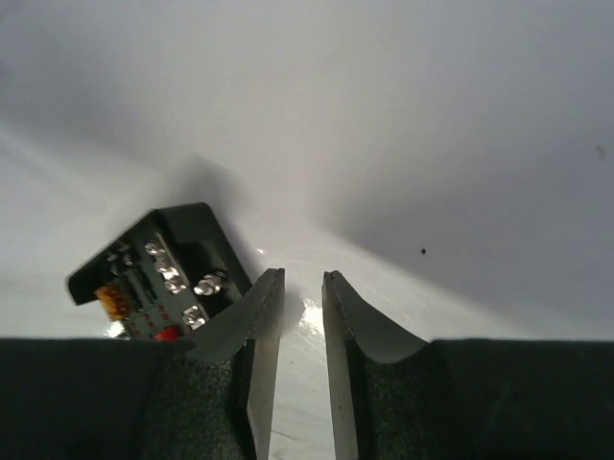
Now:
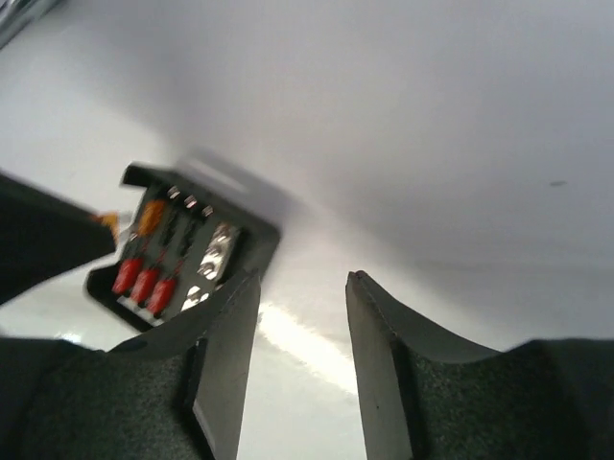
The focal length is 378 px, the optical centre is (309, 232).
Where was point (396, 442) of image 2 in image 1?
on the gripper
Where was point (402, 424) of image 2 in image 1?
on the gripper
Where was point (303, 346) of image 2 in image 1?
hidden
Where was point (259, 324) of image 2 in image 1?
hidden
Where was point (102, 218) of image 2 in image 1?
moved
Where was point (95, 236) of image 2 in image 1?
moved
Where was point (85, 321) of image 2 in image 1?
hidden
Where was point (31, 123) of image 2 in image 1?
out of view
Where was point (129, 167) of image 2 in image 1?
moved
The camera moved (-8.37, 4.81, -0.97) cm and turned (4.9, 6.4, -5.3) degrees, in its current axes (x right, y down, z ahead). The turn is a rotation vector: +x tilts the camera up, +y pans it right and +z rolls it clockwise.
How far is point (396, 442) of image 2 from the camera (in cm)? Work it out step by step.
Same point in image 1: it moves with the camera, so can't triangulate
Depth by eye: about 7.1 cm
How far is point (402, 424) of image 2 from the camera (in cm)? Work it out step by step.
Same point in image 1: it moves with the camera, so can't triangulate
Depth by eye: about 6.3 cm
